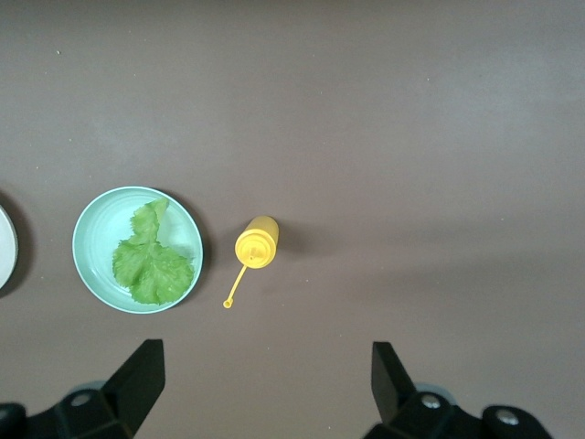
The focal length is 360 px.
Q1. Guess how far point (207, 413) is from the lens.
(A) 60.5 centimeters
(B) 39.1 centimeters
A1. A

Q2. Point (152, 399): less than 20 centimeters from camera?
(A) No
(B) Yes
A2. B

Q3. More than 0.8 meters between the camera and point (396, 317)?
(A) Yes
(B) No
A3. B

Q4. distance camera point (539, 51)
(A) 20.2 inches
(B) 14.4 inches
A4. A

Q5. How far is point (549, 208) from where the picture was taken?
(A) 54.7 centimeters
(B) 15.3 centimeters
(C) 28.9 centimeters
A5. A

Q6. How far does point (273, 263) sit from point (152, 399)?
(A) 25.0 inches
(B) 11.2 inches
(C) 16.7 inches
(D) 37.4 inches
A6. C

